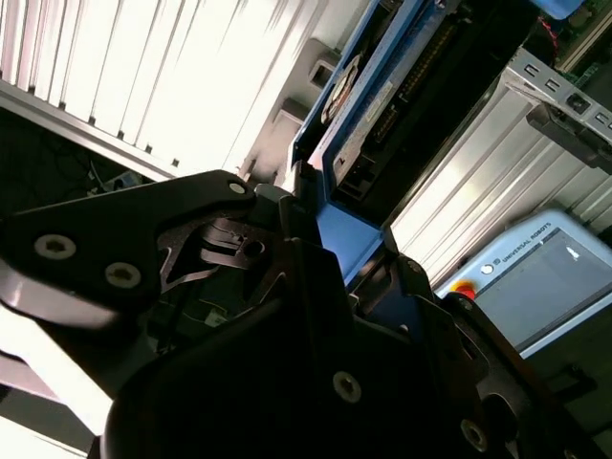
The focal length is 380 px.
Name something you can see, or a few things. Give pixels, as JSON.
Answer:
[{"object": "disk", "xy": [341, 91]}]

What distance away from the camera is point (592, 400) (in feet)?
6.623

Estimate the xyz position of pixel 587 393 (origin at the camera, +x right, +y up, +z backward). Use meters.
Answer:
(1.492, -0.875, -1.972)

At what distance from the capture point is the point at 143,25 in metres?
0.438

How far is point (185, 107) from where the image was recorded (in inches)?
19.22

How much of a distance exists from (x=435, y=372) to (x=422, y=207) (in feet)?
1.615

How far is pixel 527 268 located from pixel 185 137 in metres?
0.526

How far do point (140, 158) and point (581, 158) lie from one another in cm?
52.3

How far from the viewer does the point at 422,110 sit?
0.410 feet

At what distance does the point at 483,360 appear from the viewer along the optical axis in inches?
4.27

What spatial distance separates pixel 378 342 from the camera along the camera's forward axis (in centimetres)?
8.7

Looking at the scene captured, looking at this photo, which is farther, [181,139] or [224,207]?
[181,139]

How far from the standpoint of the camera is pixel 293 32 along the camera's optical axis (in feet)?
1.428

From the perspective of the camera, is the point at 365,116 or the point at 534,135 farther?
the point at 534,135

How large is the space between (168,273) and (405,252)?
53.1cm

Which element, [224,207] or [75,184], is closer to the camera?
[224,207]

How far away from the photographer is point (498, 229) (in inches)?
22.09

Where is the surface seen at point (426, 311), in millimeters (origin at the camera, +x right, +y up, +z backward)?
(32, -22, -101)
